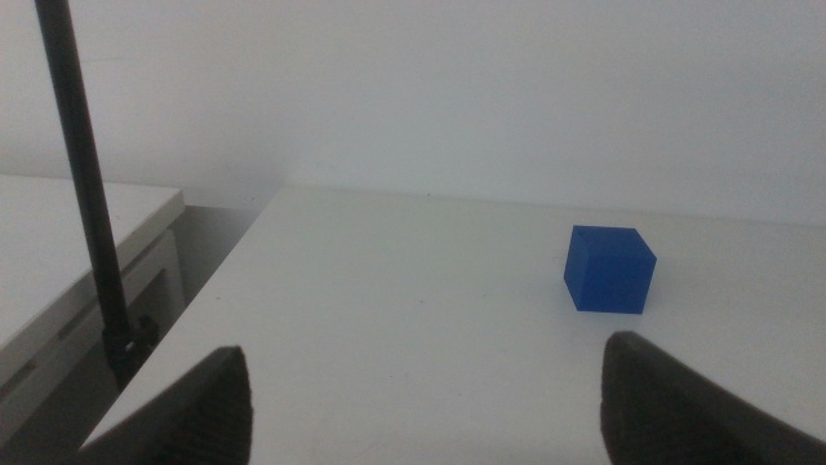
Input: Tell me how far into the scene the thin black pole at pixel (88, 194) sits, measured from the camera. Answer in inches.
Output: Its depth is about 17.4 in.
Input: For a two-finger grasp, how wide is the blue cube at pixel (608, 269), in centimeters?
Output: About 7.1 cm.
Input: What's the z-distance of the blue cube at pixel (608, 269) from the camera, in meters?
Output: Approximately 0.445 m.
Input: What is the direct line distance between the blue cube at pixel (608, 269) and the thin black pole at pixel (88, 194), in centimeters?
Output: I'd say 39.6 cm.
